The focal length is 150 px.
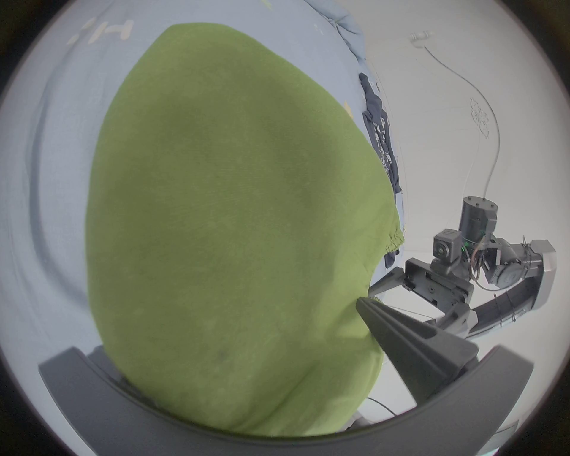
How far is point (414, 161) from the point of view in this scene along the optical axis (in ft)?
2.020

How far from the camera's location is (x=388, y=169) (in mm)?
456

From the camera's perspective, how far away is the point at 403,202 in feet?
2.227

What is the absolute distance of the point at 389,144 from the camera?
454mm

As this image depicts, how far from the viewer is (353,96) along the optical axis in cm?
25.7

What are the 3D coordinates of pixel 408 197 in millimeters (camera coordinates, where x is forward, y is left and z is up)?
(671, -657, 160)

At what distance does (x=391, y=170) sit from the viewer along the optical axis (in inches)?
18.42

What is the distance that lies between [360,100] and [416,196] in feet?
2.047

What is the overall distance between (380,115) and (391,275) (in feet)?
1.487

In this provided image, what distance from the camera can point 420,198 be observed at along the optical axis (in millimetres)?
626

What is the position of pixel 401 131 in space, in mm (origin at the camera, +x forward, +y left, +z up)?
(626, -640, 530)

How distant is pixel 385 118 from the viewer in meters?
0.430

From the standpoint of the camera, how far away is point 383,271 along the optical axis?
1.201 ft

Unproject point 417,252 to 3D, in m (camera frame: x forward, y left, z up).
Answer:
(0.668, -0.719, -0.133)
